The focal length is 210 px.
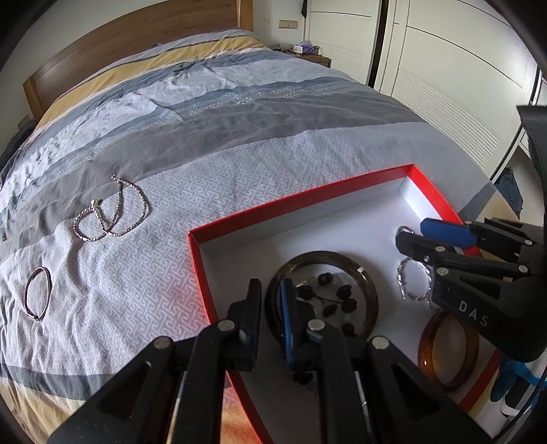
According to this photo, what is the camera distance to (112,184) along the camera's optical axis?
0.650ft

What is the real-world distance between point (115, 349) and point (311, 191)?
7.39 inches

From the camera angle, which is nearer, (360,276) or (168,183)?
(360,276)

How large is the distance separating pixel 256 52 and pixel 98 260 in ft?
3.465

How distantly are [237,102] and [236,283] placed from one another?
31.2 cm

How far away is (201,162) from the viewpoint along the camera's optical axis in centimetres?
20.5

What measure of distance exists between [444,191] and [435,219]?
0.330 feet

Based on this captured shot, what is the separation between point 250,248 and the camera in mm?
150

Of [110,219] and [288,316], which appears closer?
[288,316]

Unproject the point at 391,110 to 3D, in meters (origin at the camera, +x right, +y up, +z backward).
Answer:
(0.245, 0.243, -0.322)

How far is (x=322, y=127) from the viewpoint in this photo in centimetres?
24.8

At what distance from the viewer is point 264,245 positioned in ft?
0.500

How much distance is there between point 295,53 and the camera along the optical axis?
1156 millimetres

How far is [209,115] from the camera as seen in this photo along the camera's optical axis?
279 millimetres

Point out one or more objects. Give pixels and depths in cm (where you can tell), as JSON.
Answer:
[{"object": "wooden headboard", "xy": [130, 44]}, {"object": "silver chain necklace", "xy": [109, 215]}, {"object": "dark brown bangle", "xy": [356, 270]}, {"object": "amber bangle", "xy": [448, 352]}, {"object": "twisted silver bracelet", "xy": [410, 280]}, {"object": "white floor", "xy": [354, 234], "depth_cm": 16.1}]

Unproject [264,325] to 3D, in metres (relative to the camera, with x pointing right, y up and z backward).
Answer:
(-0.004, -0.060, -0.123)

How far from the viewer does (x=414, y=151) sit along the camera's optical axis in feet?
0.770

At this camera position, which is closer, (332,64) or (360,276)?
(360,276)
